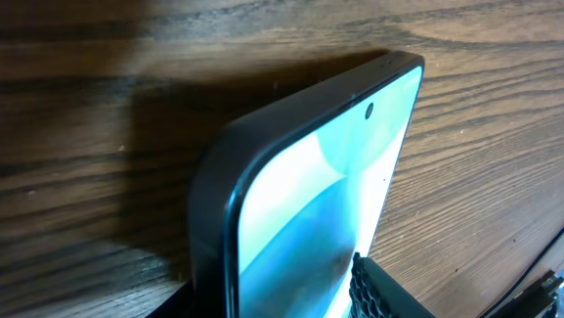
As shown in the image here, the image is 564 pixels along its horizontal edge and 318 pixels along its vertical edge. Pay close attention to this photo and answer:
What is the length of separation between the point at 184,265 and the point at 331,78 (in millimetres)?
64

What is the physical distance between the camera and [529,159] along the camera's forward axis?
0.180 meters

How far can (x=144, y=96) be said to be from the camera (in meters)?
0.062

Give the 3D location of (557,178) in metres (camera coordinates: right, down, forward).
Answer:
(0.210, 0.015, 0.231)

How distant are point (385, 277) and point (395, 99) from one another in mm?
44

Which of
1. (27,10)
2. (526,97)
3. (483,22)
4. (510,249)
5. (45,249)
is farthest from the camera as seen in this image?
(510,249)

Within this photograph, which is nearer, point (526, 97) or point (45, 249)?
point (45, 249)

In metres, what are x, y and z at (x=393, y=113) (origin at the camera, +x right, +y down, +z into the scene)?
(0.030, -0.012, 0.083)

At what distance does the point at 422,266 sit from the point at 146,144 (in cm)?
17.3

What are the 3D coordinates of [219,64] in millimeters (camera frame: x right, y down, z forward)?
(-13, -20, 66)

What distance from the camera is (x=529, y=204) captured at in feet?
0.742

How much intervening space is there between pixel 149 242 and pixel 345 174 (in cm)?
5.1

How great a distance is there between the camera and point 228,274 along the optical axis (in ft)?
0.191

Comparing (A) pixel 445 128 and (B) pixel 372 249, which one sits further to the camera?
(B) pixel 372 249

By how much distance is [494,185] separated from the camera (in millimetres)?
173

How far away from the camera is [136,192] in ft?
0.235

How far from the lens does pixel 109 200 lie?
70 mm

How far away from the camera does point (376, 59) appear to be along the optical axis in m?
0.083

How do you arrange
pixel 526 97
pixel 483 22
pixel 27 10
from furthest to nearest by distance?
pixel 526 97 > pixel 483 22 > pixel 27 10

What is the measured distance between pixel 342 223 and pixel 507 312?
1.477 ft

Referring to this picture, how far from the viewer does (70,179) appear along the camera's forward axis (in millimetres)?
64

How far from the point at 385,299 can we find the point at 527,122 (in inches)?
5.58

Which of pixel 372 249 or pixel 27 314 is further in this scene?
pixel 372 249
